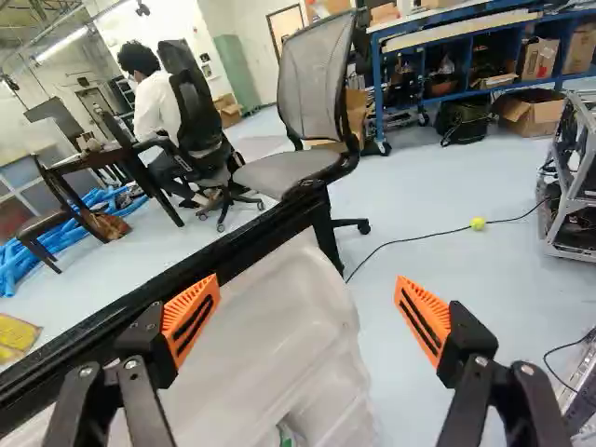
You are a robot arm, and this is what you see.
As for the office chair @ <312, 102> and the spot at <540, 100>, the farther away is the spot at <540, 100>.
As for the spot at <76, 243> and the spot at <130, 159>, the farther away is the spot at <76, 243>.
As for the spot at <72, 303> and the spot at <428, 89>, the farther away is the spot at <428, 89>.
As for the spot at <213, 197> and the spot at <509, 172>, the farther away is the spot at <213, 197>.
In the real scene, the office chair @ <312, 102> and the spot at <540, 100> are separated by two hundred centimetres, point to point.
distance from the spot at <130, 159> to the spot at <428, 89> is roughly two hundred forty-nine centimetres
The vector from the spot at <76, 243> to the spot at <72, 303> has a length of one hundred twenty-three centimetres.
